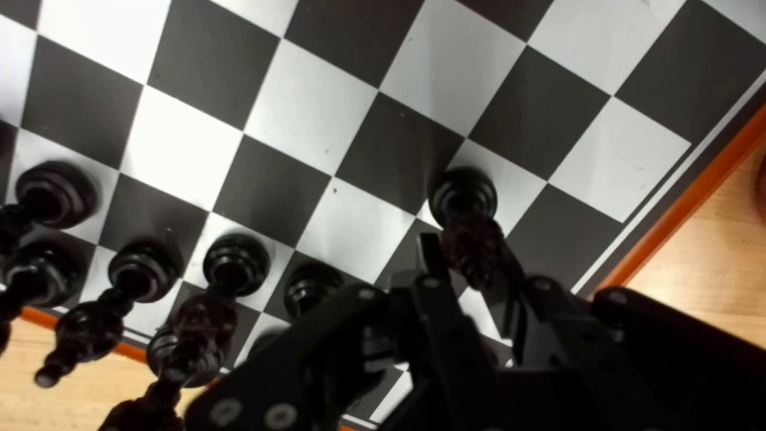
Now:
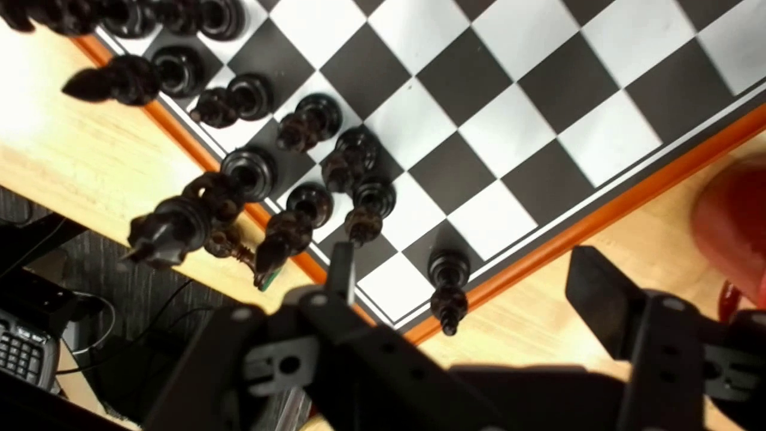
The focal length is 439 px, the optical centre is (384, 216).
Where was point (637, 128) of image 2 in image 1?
[652, 133]
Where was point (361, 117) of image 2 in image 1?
[290, 245]
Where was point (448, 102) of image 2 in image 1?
[390, 192]
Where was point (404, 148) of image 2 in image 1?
[361, 260]
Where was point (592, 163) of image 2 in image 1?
[607, 197]
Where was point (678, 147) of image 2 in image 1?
[716, 139]
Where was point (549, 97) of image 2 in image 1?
[520, 139]
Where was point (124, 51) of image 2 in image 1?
out of view
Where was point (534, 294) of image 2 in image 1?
hidden
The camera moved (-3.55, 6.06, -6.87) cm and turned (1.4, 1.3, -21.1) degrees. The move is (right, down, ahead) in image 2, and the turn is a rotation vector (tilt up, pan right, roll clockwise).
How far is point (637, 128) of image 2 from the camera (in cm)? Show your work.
Same point in image 1: (652, 133)
Lens distortion: small
With the camera's turn undone = (652, 133) rotated by (-1.4, -1.3, 21.1) degrees = (648, 243)
Shift in y = 243 − 128 = 115 px
Pixels from centre = 243 − 216 = 27 px
Depth = (focal length × move down − pixels from centre × move ahead) ÷ shift = (439 × 6.06 − 27 × (-6.87)) ÷ 115 = (2660.34 − (-185.49)) ÷ 115 = 2845.83 ÷ 115 = 24.7 cm
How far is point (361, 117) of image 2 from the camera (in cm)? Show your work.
Same point in image 1: (290, 245)
Lens distortion: small
With the camera's turn undone = (290, 245) rotated by (-1.4, -1.3, 21.1) degrees = (274, 218)
Shift in y = 218 − 117 = 101 px
Pixels from centre = 218 − 216 = 2 px
Depth = (focal length × move down − pixels from centre × move ahead) ÷ shift = (439 × 6.06 − 2 × (-6.87)) ÷ 101 = (2660.34 − (-13.74)) ÷ 101 = 2674.08 ÷ 101 = 26.5 cm
